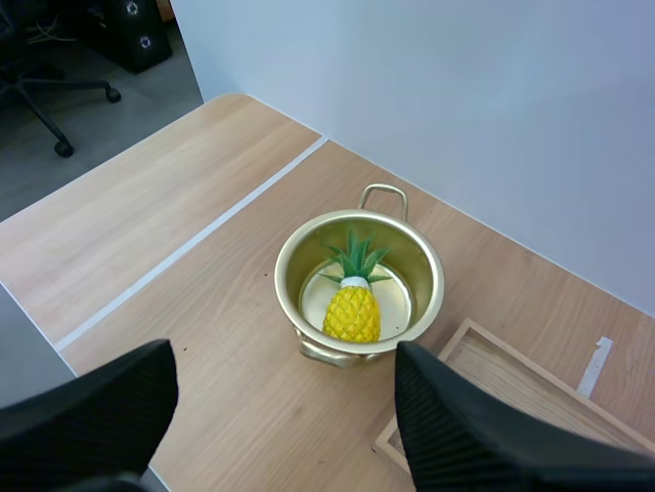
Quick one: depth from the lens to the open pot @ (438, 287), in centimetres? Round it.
38
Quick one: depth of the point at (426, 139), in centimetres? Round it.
49
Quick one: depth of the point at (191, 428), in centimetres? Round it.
37
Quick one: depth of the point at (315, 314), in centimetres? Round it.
43
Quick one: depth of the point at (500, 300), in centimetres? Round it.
45
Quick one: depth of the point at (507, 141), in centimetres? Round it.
42
